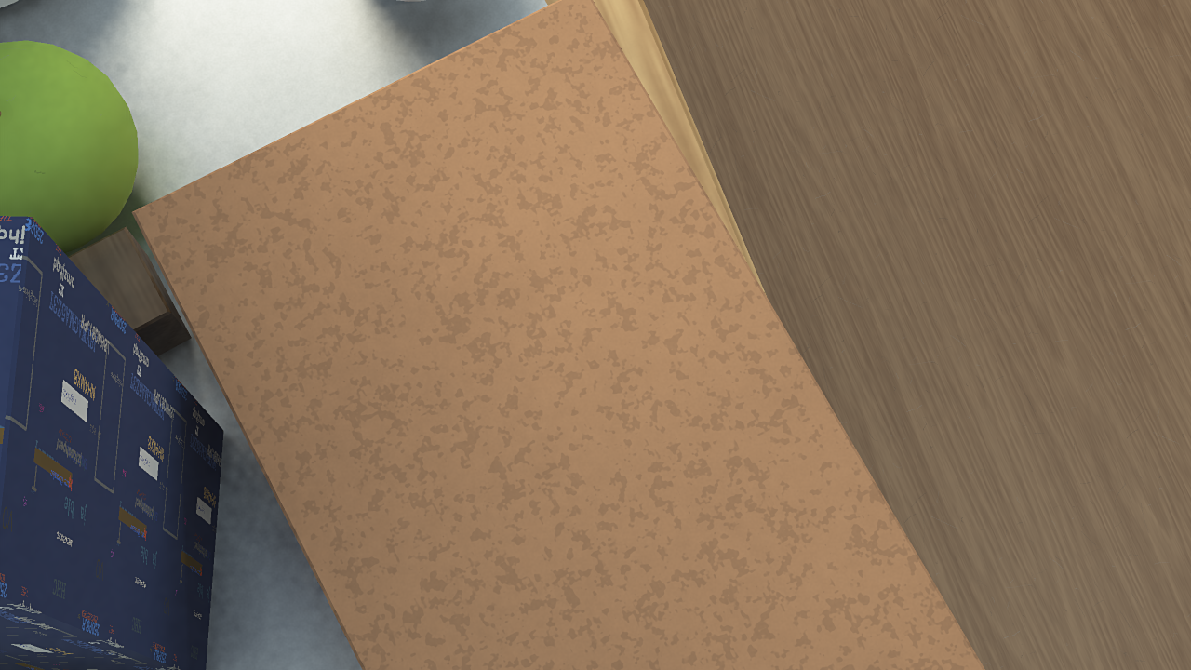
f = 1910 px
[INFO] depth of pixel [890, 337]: 1.49 m
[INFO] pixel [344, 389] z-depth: 0.50 m
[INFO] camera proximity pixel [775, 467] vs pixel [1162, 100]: pixel [775, 467]
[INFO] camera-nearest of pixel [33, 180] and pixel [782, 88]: pixel [33, 180]
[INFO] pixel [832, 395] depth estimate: 1.47 m
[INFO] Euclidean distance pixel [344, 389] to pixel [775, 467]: 0.11 m
